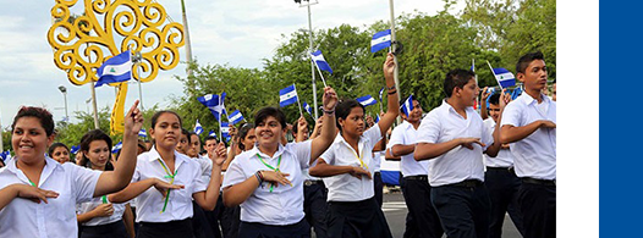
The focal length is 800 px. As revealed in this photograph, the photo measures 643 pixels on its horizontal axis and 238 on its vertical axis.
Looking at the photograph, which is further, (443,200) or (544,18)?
(544,18)

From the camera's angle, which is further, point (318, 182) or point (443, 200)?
point (318, 182)

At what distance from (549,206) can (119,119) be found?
3.70 m

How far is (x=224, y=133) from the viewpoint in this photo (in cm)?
1285

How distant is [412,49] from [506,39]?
3.42 metres

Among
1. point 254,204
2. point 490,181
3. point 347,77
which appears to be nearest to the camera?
point 254,204

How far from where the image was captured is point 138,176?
532 cm

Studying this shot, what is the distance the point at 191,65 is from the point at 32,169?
2771 cm

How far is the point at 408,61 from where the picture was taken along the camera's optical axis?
2993 centimetres

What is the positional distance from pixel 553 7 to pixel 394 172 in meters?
11.0

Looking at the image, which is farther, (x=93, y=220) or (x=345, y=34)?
(x=345, y=34)

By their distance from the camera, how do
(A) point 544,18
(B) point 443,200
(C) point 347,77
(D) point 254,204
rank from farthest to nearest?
(C) point 347,77 → (A) point 544,18 → (B) point 443,200 → (D) point 254,204

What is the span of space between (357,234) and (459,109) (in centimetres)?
121

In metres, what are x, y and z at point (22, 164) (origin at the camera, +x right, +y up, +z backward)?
(-1.48, -0.22, -3.86)

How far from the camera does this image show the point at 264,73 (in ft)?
116

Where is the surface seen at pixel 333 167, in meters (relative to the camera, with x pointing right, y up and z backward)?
(0.09, -0.36, -6.02)

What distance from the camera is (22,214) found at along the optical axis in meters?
3.71

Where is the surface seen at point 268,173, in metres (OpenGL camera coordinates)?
(-0.32, -0.34, -4.91)

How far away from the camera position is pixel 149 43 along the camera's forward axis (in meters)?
7.71

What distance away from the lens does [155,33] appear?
306 inches

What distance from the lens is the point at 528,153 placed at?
596 cm

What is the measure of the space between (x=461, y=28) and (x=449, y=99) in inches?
994

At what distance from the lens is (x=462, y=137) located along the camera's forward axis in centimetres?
597
